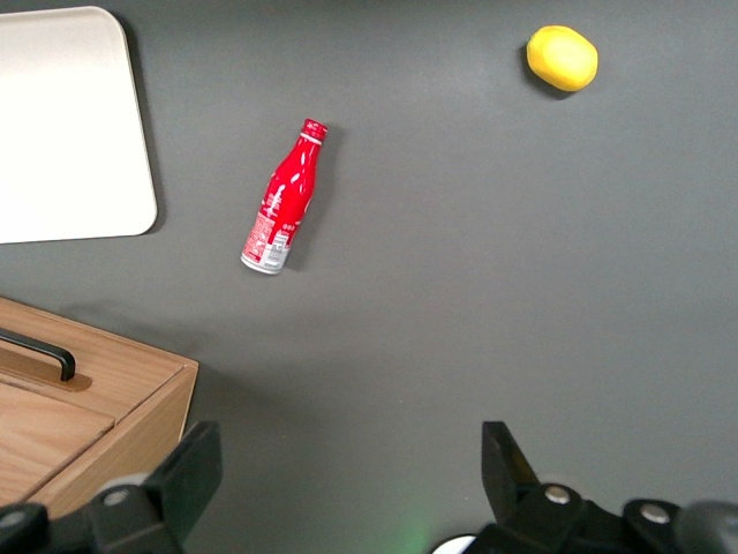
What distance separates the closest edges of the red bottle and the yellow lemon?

~231 mm

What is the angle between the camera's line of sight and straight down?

~14°

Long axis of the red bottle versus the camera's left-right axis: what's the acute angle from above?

~65°

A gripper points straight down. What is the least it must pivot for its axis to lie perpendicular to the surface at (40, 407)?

~88°

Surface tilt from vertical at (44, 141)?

~89°

